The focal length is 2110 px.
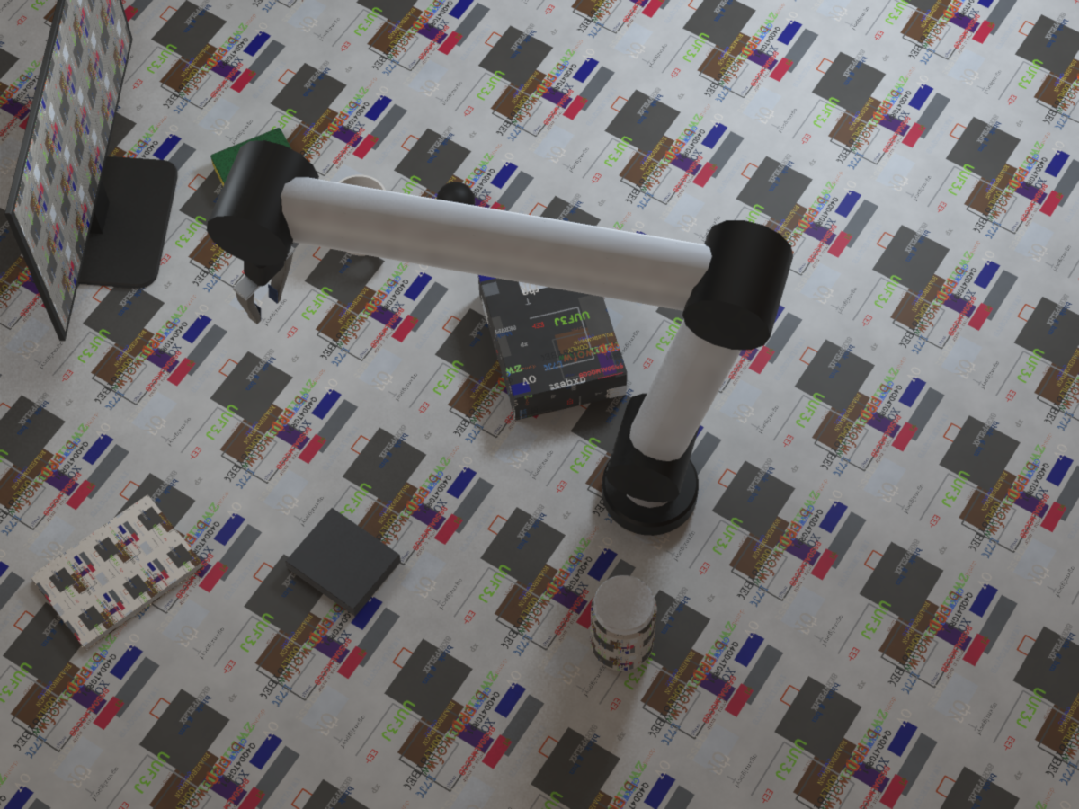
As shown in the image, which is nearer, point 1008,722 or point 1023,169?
point 1008,722

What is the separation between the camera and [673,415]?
258.1 cm

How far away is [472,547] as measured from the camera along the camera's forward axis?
284.4 centimetres

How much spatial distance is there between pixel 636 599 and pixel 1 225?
1133 mm

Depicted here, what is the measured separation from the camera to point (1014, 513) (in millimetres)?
2858

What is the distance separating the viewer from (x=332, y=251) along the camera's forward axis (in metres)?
3.07

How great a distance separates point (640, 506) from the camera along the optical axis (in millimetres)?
2831

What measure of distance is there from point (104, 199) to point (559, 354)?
720mm

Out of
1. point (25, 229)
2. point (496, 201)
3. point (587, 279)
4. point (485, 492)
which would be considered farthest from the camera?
point (496, 201)

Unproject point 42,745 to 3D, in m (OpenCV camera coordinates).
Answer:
(-0.642, 0.441, 2.721)

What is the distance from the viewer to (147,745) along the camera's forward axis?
2719 millimetres

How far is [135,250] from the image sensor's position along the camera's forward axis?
306.0 cm

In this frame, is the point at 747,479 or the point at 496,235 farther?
the point at 747,479

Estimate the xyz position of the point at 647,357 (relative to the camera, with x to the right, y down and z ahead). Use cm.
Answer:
(15.3, -6.7, 297.8)

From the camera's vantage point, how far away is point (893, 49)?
10.579ft

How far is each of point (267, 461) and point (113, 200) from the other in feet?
1.62

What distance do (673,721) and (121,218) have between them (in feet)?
3.61

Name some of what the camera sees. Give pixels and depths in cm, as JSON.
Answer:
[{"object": "box", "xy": [343, 561], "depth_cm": 280.9}, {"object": "monitor", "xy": [73, 175], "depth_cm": 286.4}]
